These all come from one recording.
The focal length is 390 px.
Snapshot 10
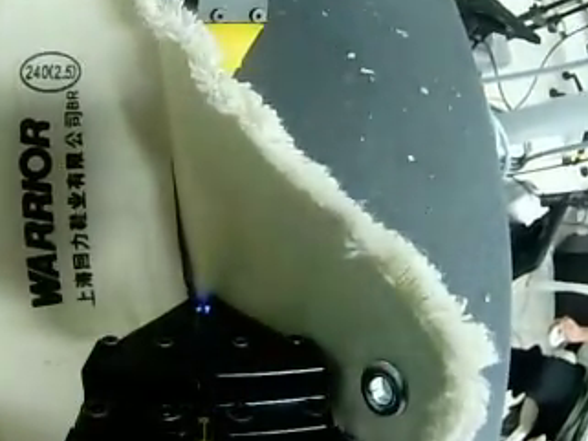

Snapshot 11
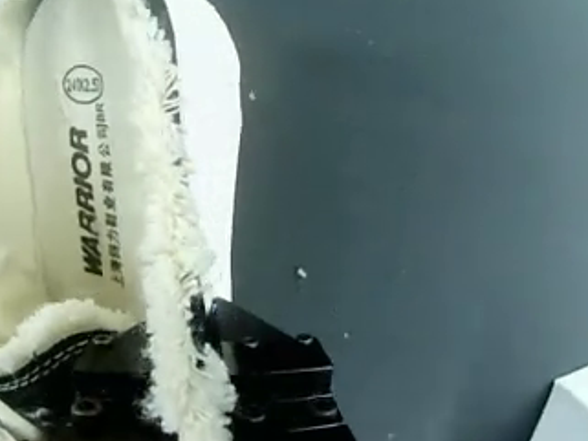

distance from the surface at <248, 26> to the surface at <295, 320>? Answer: about 5.4 inches
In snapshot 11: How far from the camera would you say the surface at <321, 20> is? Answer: about 6.2 inches
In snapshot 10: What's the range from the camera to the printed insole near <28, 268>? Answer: about 3.4 inches
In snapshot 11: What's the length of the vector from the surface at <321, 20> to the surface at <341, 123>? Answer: about 1.9 inches
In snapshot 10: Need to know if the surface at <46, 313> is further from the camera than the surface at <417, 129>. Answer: no
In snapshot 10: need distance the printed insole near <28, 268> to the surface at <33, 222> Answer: about 0.5 inches
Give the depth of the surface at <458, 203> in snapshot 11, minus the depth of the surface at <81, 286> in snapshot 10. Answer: 3.4 inches
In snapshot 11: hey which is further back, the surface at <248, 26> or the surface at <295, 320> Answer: the surface at <295, 320>
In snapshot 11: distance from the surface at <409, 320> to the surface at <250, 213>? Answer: about 3.9 inches
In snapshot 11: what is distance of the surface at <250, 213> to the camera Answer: about 6.7 inches
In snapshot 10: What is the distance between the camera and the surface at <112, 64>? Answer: about 3.5 inches
